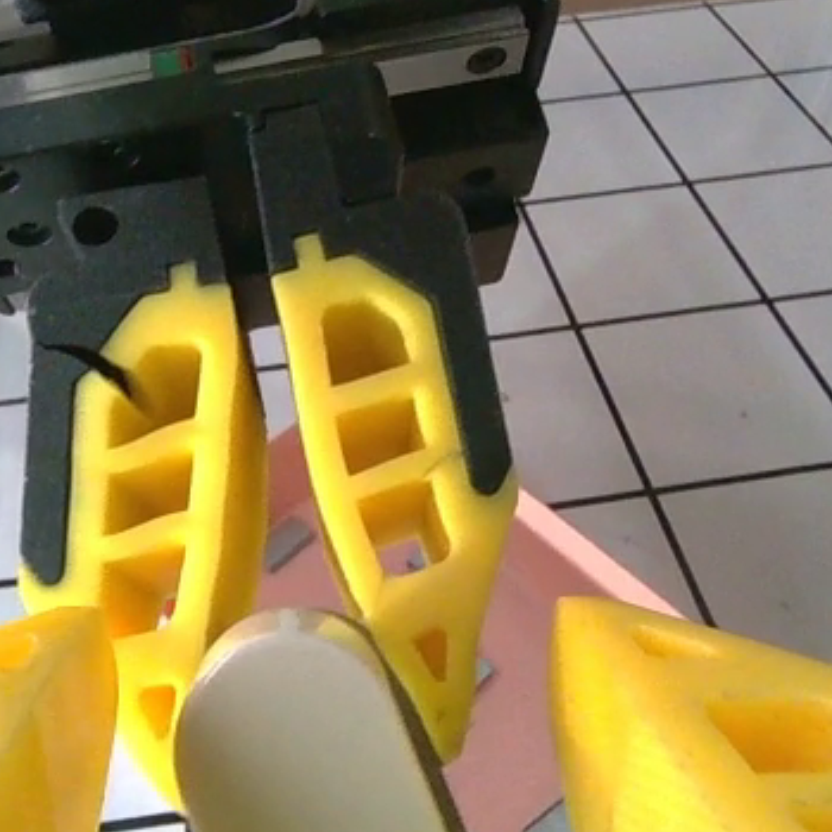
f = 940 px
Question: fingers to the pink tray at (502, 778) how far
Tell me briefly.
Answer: Around 26.8cm, I'd say.

